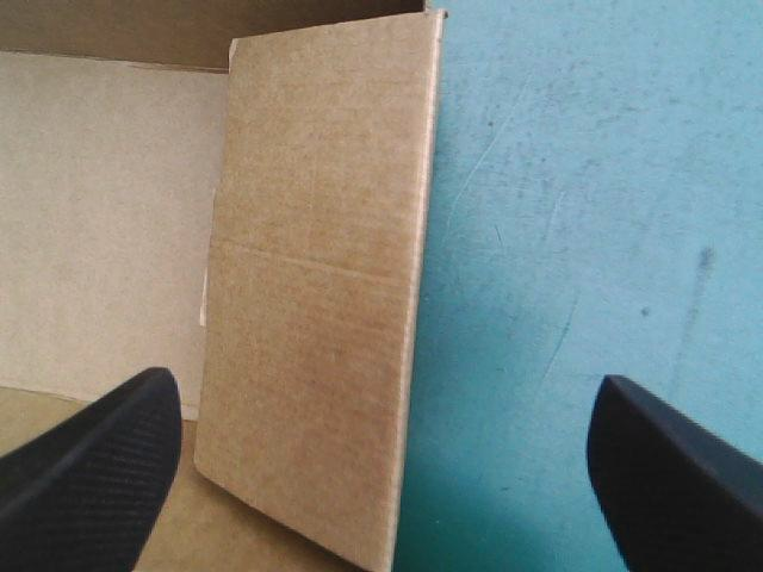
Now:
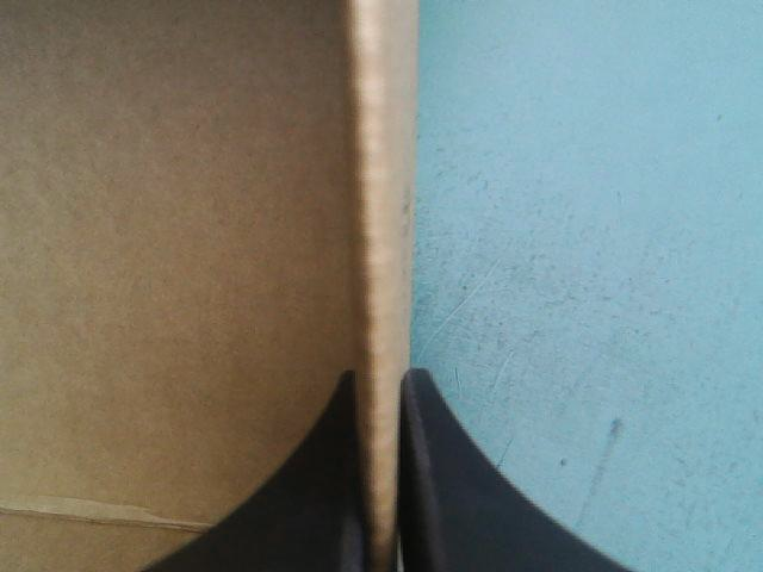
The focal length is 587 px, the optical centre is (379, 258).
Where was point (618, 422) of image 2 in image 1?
[707, 252]
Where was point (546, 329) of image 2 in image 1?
[602, 155]
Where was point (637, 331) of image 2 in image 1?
[719, 135]
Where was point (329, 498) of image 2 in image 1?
on the gripper
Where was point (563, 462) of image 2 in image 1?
[645, 312]
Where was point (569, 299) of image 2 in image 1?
[626, 112]
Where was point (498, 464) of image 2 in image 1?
[565, 327]
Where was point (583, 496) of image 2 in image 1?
[675, 346]
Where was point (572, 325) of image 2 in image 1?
[635, 144]
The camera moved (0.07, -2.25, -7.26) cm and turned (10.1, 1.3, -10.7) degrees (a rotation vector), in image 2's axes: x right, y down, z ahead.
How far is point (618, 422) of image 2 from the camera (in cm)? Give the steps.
In image 1: (707, 252)
Lens distortion: small
Corrected for the turn = (707, 252) rotated by (-10.1, -1.3, 10.7) degrees = (683, 416)
Disparity in x = 683 − 618 = 65 px
Pixels from centre = 683 − 379 = 304 px
Depth = (focal length × move right − pixels from centre × move ahead) / disparity = (587 × 0.07 − 304 × (-7.26)) / 65 = (41.09 − (-2207.04)) / 65 = 2248.13 / 65 = 34.6 cm
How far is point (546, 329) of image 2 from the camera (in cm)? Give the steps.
In image 1: (602, 155)
Lens distortion: small
Corrected for the turn = (602, 155) rotated by (-10.1, -1.3, 10.7) degrees = (590, 300)
Disparity in x = 590 − 546 = 44 px
Pixels from centre = 590 − 379 = 211 px
Depth = (focal length × move right − pixels from centre × move ahead) / disparity = (587 × 0.07 − 211 × (-7.26)) / 44 = (41.09 − (-1531.86)) / 44 = 1572.95 / 44 = 35.7 cm
